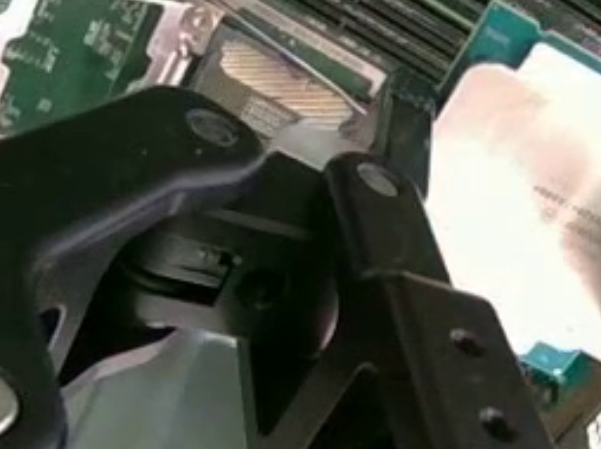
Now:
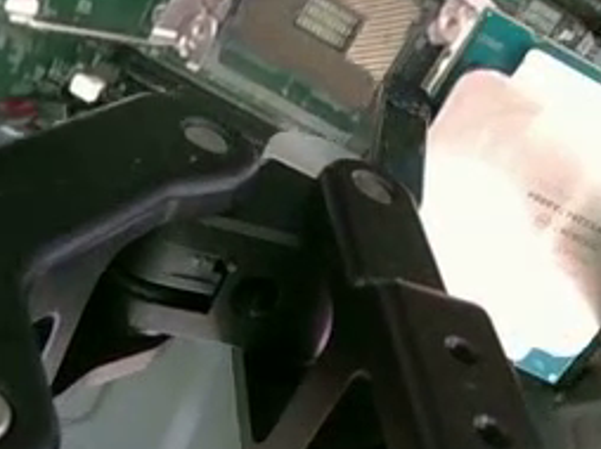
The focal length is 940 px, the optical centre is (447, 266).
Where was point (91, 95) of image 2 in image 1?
hidden
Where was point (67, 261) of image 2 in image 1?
on the gripper
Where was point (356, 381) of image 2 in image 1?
on the gripper
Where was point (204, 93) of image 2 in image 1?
hidden
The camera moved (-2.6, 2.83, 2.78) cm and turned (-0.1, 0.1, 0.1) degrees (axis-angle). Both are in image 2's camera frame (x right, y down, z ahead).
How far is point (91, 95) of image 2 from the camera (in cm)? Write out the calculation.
Same point in image 1: hidden, so can't triangulate
Estimated depth ≈ 31.2 cm
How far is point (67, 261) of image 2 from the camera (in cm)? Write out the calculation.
Same point in image 1: it moves with the camera, so can't triangulate
Estimated depth ≈ 8.3 cm
